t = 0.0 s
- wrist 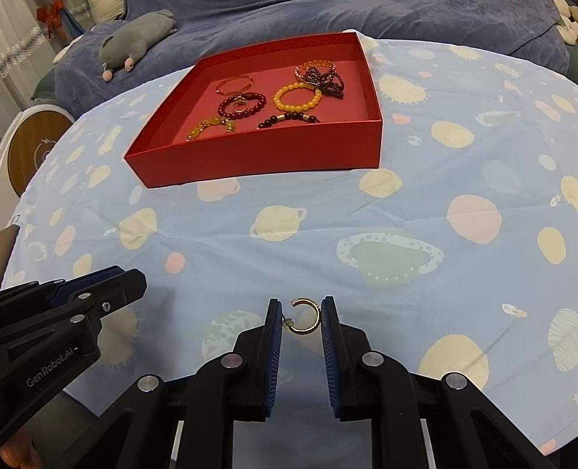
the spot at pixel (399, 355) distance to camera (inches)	5.6
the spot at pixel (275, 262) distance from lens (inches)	7.6
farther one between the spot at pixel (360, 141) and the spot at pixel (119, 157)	spot at pixel (119, 157)
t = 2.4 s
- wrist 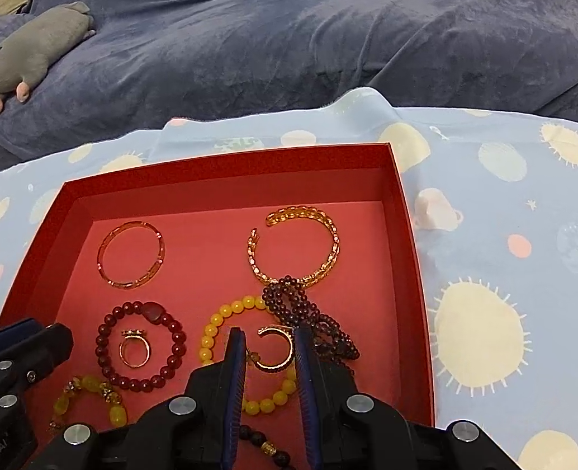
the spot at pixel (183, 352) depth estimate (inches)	7.2
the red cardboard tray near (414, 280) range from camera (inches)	5.6
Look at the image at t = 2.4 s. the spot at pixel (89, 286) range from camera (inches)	8.7
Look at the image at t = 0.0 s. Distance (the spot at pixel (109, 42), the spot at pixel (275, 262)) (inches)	49.4
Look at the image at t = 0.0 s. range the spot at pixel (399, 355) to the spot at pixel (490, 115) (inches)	11.2
